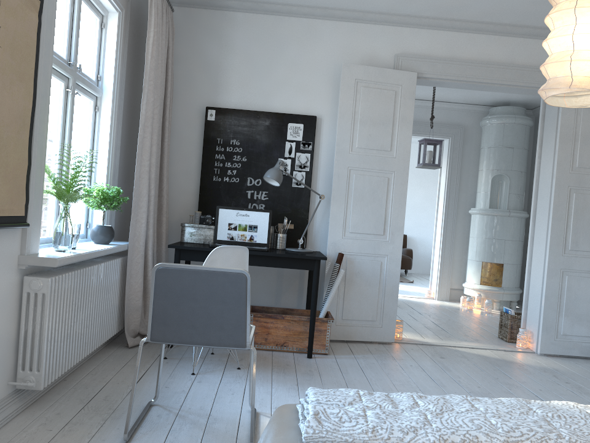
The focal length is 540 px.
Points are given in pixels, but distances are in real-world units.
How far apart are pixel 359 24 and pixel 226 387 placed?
127 inches

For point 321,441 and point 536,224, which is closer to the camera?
point 321,441

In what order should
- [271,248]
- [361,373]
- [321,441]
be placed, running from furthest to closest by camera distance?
[271,248] → [361,373] → [321,441]

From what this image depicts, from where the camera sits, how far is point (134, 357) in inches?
145

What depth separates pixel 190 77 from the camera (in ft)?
15.4

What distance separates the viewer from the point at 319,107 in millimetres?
4738

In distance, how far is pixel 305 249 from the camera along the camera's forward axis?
174 inches

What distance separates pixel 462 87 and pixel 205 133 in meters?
2.34

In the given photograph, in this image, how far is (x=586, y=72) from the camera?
6.77 feet

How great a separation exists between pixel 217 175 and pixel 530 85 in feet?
9.25

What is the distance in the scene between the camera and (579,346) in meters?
4.77

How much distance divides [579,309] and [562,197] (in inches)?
38.8

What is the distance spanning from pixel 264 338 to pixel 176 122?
1.99 meters

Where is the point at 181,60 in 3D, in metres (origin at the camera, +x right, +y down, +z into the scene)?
(-0.98, -1.38, 4.68)

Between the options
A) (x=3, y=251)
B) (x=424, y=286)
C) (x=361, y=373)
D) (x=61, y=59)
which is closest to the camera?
(x=3, y=251)

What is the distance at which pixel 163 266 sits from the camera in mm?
2319

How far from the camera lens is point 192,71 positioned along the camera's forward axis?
469cm

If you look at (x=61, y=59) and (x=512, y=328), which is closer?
(x=61, y=59)

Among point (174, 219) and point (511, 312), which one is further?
point (511, 312)

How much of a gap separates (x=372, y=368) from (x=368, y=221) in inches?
50.7

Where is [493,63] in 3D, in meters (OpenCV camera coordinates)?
(1.71, -1.36, 4.75)

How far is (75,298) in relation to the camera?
117 inches

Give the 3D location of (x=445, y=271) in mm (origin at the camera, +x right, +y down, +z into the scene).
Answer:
(2158, 708, 7818)
